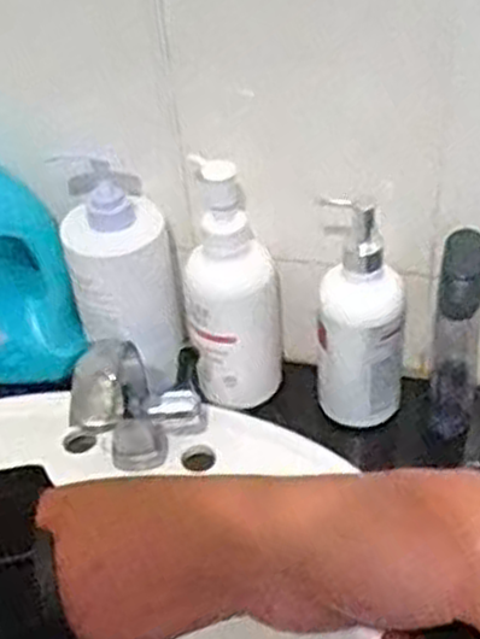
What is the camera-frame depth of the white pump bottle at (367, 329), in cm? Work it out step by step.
Opposite edges: (361, 202), (361, 431)
Real size across the view ~ 18.1 cm
Size in the image = 431 - 202 = 229 px
Focal length ~ 940 px
Depth = focal length * real size / size in the image = 940 * 18.1 / 229 = 74.3 cm
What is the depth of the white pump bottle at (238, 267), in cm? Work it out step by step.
Opposite edges: (221, 159), (240, 411)
Real size across the view ~ 20.1 cm
Size in the image = sqrt((240 - 221)**2 + (411 - 159)**2) = 253 px
Depth = focal length * real size / size in the image = 940 * 20.1 / 253 = 74.7 cm
